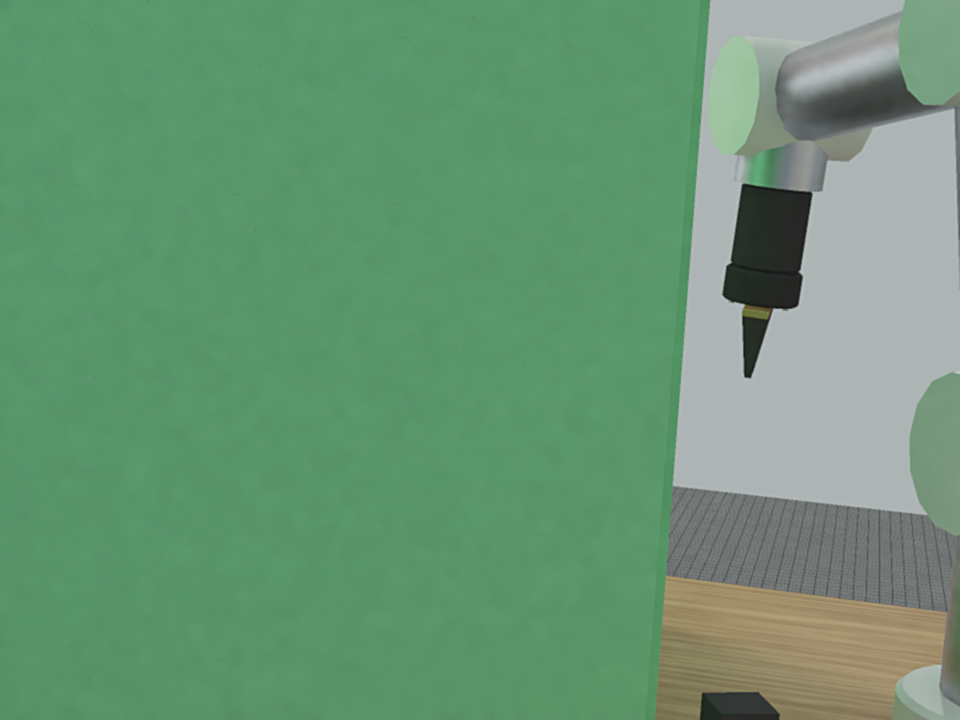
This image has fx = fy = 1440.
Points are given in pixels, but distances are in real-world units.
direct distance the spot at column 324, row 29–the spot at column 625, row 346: 9 inches
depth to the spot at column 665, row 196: 30 inches
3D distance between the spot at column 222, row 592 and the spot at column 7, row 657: 5 inches
